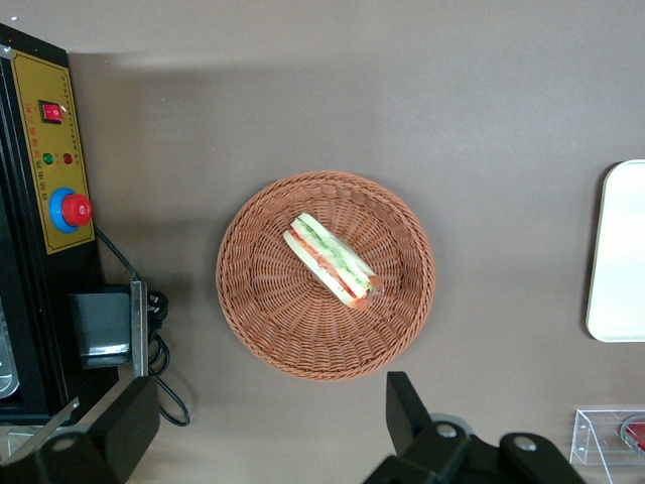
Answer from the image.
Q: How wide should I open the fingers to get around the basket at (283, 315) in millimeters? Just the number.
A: 290
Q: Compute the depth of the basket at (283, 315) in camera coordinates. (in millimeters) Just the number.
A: 581
